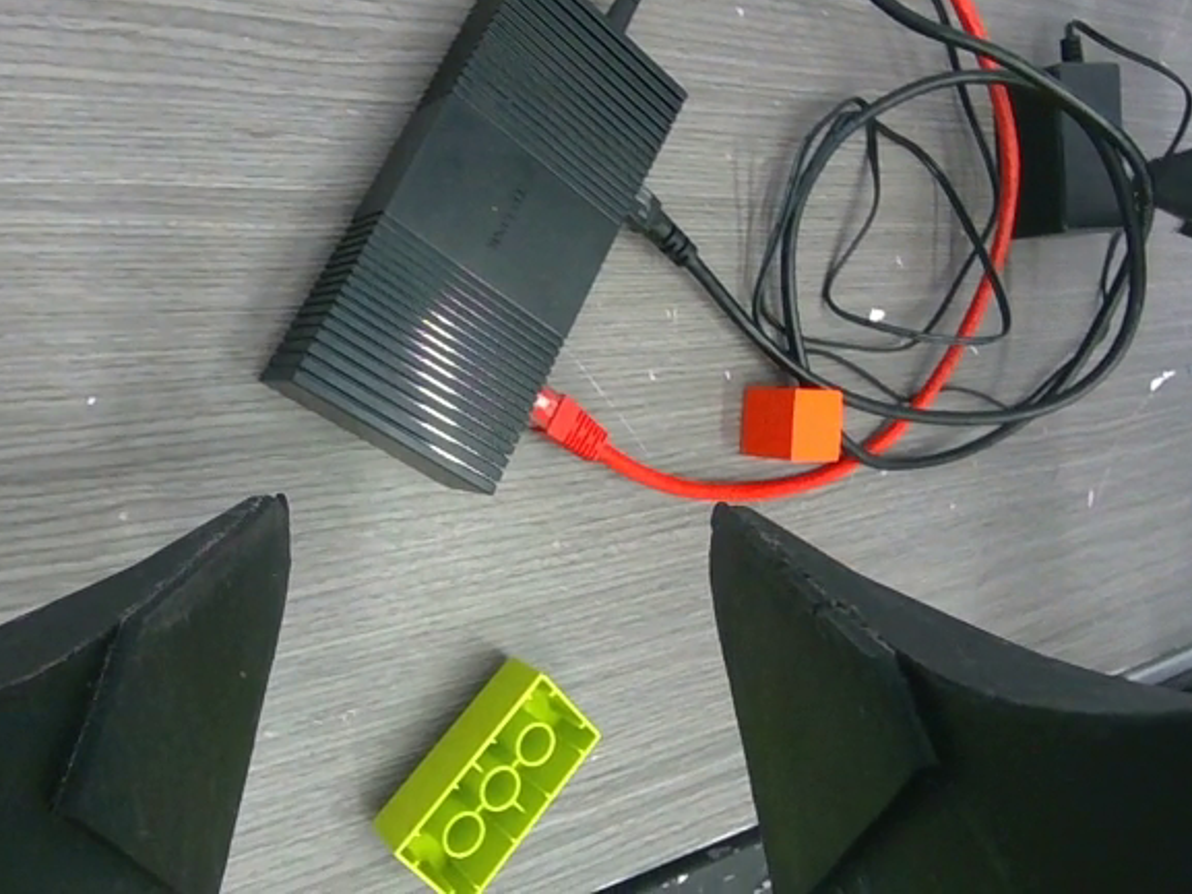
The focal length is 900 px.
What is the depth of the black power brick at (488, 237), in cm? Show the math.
Physical size ~ 13.8 cm
Edge pixels: (373, 440), (610, 25)
Size in pixels = sqrt((610 - 373)**2 + (440 - 25)**2) = 478 px
Depth = focal length * physical size / size in pixels = 900 * 13.8 / 478 = 26.0 cm
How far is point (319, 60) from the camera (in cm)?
24.4
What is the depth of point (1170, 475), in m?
0.48
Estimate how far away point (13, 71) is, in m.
0.21
